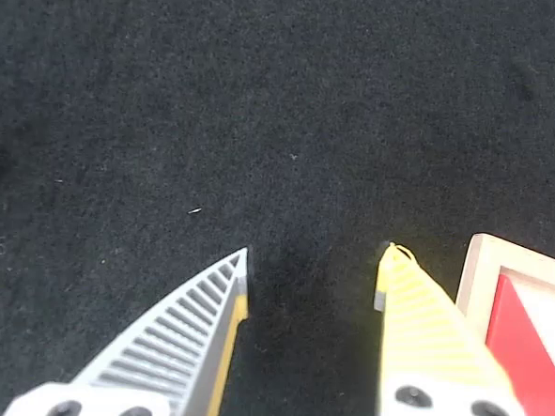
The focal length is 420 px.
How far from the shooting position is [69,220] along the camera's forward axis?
145 millimetres

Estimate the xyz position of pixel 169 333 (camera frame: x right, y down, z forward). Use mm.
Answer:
(-24, 28, 97)

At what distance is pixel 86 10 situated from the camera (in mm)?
162

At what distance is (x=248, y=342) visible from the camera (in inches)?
5.78

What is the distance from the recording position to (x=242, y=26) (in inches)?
6.71

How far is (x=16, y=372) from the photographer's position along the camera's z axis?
0.134 metres

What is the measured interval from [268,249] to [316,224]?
0.021 meters

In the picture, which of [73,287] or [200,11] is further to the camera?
[200,11]

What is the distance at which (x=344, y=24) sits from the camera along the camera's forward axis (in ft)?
0.584

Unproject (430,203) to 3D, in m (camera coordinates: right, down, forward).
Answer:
(0.061, -0.002, 0.168)

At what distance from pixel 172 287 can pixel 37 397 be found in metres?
0.073

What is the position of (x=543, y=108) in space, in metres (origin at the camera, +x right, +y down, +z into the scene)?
(0.117, -0.044, 0.185)

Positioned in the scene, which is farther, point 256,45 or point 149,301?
point 256,45

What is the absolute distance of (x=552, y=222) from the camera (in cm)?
17.5

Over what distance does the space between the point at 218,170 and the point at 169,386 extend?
0.291 ft

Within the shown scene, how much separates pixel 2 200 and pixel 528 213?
0.647ft

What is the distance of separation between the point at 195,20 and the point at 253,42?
0.024 metres

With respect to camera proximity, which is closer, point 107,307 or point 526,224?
point 107,307

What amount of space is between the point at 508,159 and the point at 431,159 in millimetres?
35

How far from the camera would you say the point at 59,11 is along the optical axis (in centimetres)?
16.0

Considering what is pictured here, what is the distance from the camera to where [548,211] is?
176mm
